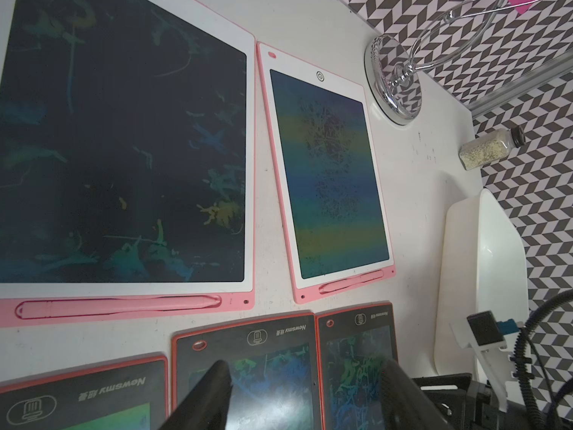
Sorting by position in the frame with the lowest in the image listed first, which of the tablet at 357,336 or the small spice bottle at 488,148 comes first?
The tablet

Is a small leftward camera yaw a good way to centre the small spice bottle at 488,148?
No

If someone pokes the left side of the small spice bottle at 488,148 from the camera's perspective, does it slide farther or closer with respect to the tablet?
Farther

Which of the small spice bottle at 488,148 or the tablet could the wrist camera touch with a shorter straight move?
The tablet

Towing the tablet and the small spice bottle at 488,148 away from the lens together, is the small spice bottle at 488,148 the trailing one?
No

